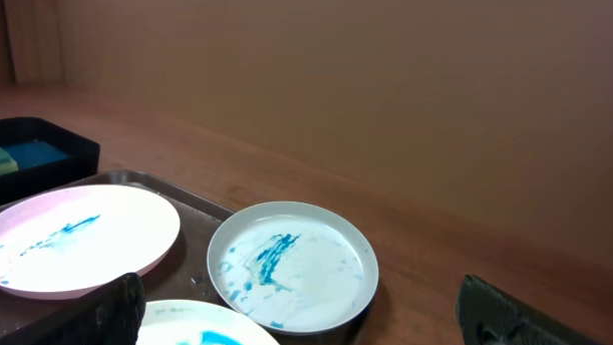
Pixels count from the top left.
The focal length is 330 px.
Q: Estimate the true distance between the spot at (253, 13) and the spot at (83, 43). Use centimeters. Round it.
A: 52 centimeters
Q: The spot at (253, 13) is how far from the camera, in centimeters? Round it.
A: 61 centimeters
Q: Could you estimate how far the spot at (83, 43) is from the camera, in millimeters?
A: 818 millimeters
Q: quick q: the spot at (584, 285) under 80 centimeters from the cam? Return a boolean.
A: true
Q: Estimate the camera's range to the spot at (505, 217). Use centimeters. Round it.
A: 56 centimeters
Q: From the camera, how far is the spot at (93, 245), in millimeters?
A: 345 millimeters
